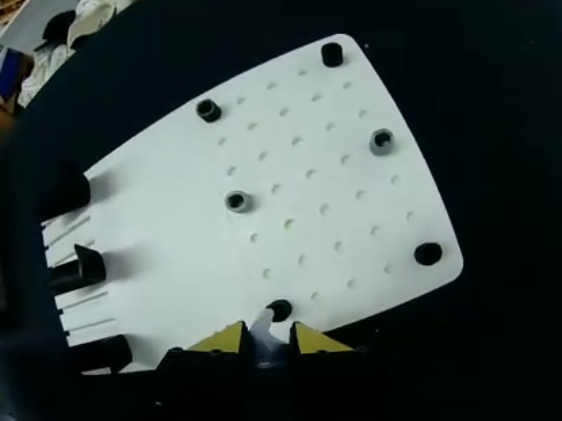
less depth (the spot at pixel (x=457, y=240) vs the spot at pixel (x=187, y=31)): The spot at pixel (x=457, y=240)
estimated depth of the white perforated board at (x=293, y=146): 0.152 m
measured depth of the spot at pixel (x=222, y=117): 0.164 m
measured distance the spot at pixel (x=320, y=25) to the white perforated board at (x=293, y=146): 0.097 m
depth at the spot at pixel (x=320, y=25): 0.165 m
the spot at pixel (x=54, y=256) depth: 0.192 m
